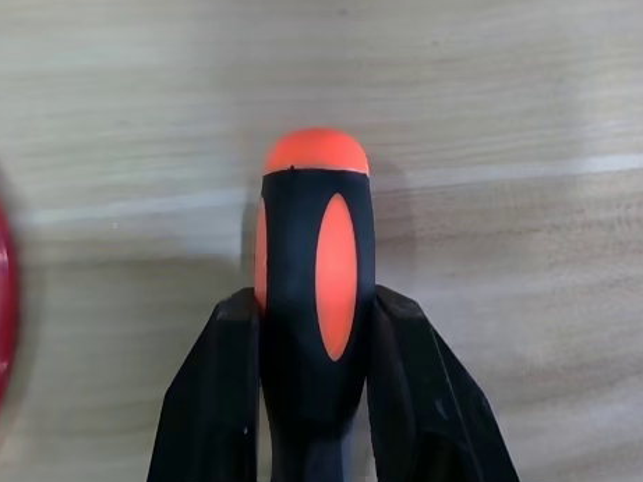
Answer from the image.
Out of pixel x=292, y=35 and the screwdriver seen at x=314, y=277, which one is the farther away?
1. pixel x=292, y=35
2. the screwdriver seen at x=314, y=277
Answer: 1. pixel x=292, y=35
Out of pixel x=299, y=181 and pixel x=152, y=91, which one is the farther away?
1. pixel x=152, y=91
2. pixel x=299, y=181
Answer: 1. pixel x=152, y=91
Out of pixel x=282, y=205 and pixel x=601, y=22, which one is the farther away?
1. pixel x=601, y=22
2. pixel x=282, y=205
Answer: 1. pixel x=601, y=22
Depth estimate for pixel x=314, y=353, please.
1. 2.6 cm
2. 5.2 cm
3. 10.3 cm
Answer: 3. 10.3 cm
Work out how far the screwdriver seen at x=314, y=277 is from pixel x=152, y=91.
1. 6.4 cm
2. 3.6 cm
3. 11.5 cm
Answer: 1. 6.4 cm
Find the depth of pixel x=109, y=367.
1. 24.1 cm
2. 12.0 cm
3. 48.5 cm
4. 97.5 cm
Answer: 2. 12.0 cm
